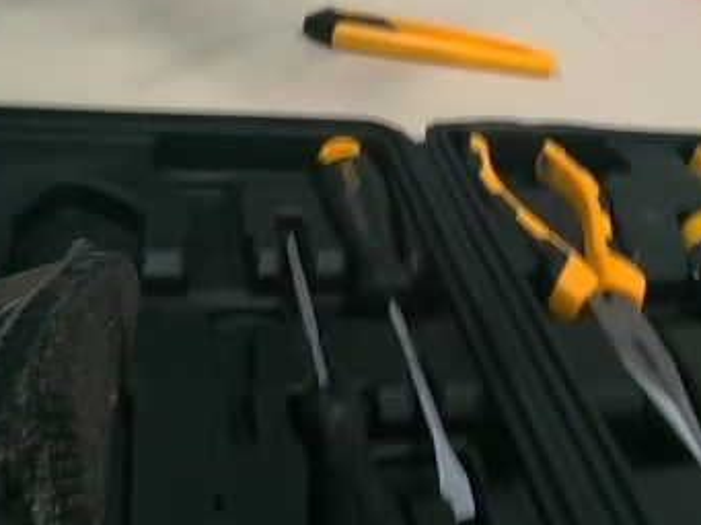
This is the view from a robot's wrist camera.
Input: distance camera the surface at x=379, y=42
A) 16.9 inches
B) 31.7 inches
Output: A
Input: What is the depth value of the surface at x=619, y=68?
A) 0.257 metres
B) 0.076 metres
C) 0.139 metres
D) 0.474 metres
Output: D
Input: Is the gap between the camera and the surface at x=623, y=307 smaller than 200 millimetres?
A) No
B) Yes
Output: A
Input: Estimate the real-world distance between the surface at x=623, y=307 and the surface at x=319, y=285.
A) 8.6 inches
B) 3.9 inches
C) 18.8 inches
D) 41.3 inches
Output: B
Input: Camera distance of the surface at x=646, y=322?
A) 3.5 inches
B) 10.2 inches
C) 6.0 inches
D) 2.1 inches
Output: B
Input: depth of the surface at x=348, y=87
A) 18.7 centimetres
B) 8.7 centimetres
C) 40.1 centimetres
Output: C
